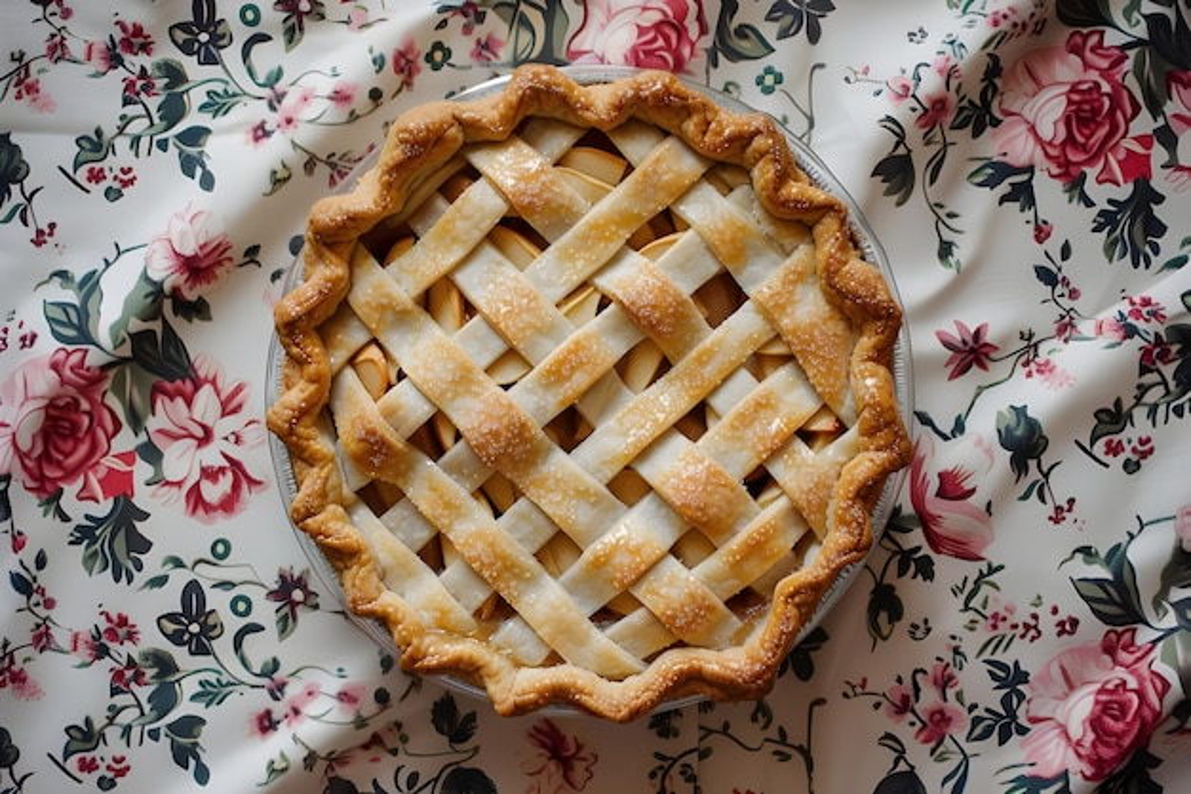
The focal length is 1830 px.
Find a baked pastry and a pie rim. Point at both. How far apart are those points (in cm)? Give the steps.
Baked pastry: pixel (588, 391), depth ≈ 70.3 cm
Pie rim: pixel (314, 387), depth ≈ 70.0 cm
Gap in the image plane ≈ 10.5 cm
Depth gap = 70.3 − 70.0 = 0.3 cm
Straight-line distance = √(gap in the image plane² + depth gap²) = √(10.5² + 0.3²) = 10.5 cm
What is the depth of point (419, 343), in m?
0.70
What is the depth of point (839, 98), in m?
0.78
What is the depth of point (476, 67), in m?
0.79
